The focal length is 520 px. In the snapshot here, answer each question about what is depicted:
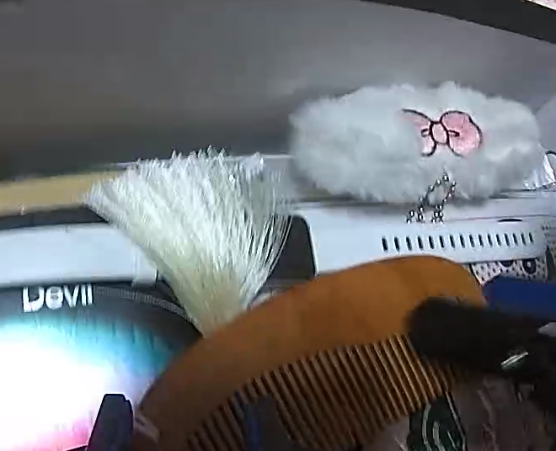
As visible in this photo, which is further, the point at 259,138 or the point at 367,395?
the point at 259,138

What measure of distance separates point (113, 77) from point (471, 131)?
5.37 inches

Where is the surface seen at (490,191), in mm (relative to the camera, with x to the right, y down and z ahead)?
(93, -16, 212)

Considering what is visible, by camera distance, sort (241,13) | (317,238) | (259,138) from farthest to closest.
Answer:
1. (259,138)
2. (317,238)
3. (241,13)

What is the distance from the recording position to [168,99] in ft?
0.615

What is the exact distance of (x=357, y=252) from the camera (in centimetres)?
18.7

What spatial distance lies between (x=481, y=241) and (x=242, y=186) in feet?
0.338

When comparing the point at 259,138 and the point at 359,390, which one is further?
the point at 259,138

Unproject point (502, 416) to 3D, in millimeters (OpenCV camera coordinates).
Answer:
(77, 60, 152)

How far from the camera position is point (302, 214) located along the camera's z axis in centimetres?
18.6

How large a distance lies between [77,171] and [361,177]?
0.115 meters

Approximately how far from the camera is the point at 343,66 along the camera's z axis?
19.2 cm

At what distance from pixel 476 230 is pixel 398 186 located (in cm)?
4.4

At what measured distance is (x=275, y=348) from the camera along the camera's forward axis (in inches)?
5.23

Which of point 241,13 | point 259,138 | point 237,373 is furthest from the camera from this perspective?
point 259,138

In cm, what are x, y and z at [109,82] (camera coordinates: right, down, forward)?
(-5.8, -5.2, 17.3)

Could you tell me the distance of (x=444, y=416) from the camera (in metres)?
0.143

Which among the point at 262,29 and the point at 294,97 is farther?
the point at 294,97

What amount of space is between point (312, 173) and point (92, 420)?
110 mm

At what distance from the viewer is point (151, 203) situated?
0.161m

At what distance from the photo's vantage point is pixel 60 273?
0.150 meters

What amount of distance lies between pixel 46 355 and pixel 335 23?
0.480 feet

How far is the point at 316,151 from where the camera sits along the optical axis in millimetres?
179
